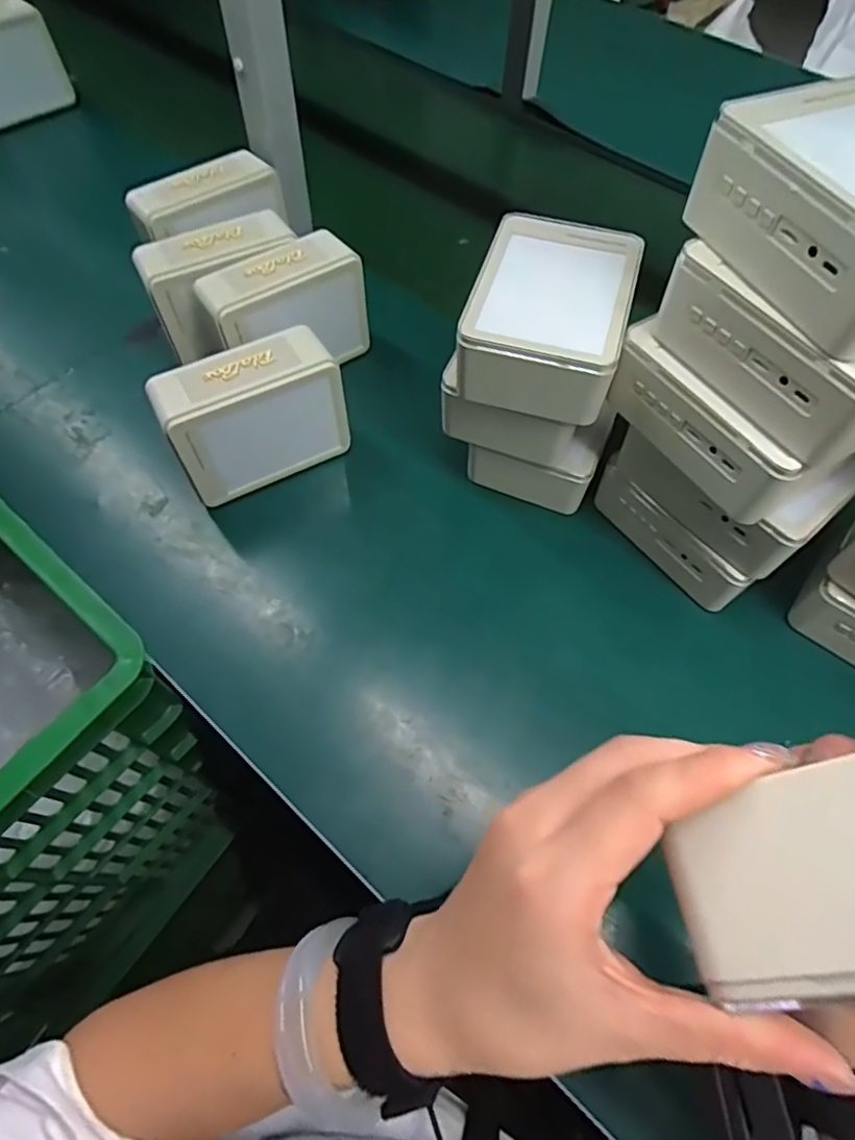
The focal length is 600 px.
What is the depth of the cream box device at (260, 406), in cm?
49.6
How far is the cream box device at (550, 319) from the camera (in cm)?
43.1
